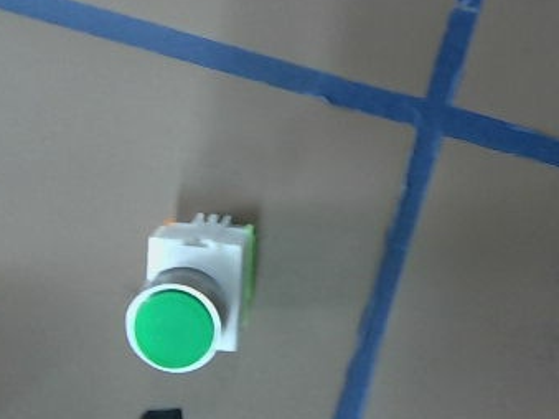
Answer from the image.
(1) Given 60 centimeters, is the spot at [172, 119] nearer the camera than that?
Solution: yes
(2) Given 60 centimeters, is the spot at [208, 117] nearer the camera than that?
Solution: yes
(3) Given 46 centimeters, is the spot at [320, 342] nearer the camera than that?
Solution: yes
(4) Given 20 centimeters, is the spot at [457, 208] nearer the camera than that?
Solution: no
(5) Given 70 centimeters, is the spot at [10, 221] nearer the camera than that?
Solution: yes
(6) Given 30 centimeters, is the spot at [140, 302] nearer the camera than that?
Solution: yes
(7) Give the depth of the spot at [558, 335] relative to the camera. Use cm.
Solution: Around 28.1 centimeters.
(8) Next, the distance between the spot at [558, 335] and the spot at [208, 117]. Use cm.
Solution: Approximately 15.2 centimeters.
